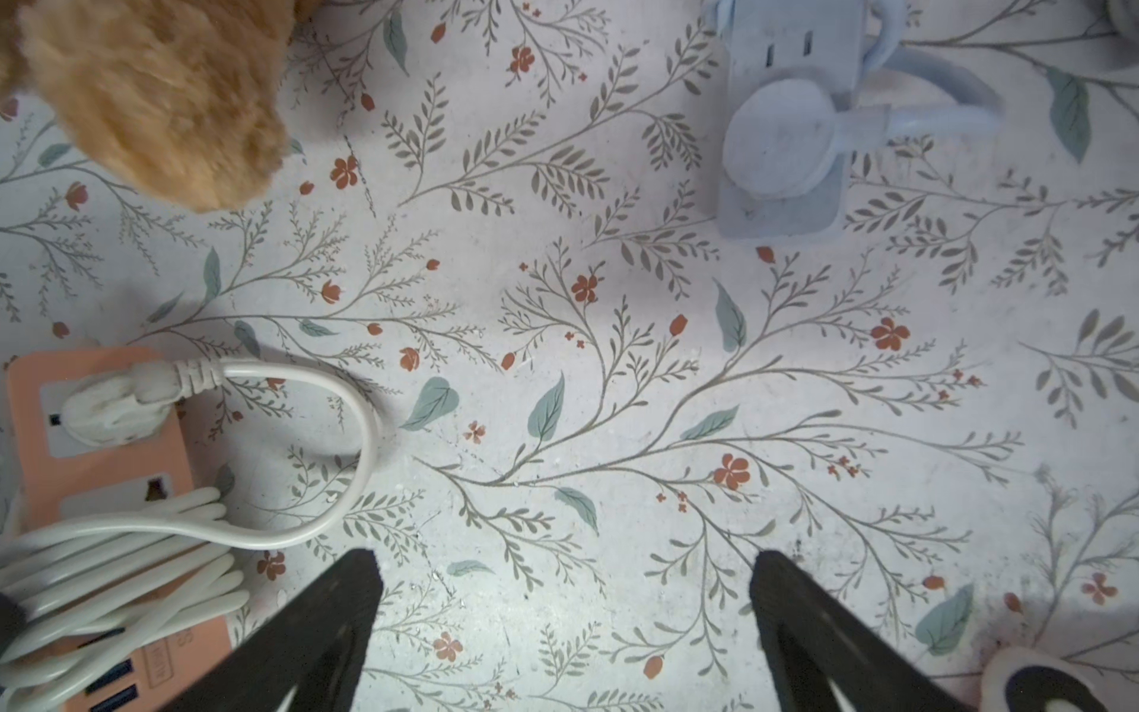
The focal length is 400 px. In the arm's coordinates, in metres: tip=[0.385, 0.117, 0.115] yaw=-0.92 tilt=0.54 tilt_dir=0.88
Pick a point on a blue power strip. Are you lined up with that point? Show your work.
Blue power strip: at (784, 123)
Going straight down, the gripper lands at: (595, 472)
Error right in the picture ≈ 0.067 m
Error up in the picture ≈ 0.125 m
Picture right, in the arm's axes = (cos(yaw), sin(yaw)) = (cos(-0.92), sin(-0.92)) = (0.606, -0.796)
Picture up, in the arm's axes = (-sin(yaw), cos(yaw)) = (0.796, 0.606)
Move = error right × picture right + error up × picture up = 0.067 × (0.606, -0.796) + 0.125 × (0.796, 0.606) = (0.140, 0.022) m
New position = tip + move = (0.385, 0.117) + (0.140, 0.022) = (0.525, 0.139) m
Distance to move = √(0.140² + 0.022²) = 0.142 m
Lined up (within 0.02 m)? 0.142 ≥ 0.02, so no
